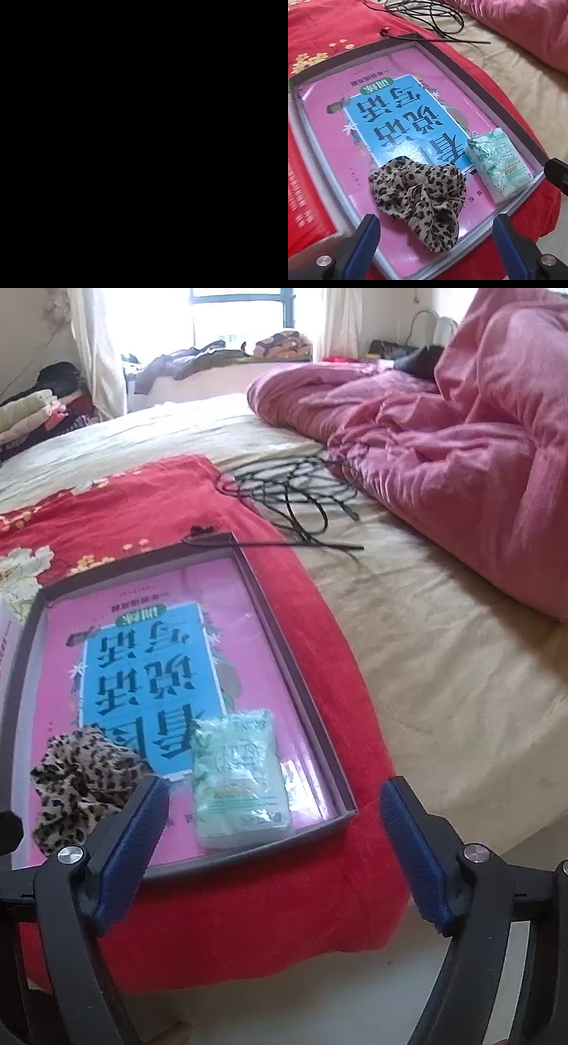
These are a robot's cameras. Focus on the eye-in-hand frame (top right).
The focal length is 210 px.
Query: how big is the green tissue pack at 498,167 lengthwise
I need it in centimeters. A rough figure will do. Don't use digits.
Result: eight centimetres
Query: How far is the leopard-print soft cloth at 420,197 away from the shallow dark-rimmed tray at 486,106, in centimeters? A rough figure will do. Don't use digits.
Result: seventeen centimetres
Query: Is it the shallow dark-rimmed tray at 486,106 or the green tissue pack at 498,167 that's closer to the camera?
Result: the green tissue pack
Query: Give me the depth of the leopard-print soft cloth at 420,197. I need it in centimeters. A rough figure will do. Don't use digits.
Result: nineteen centimetres
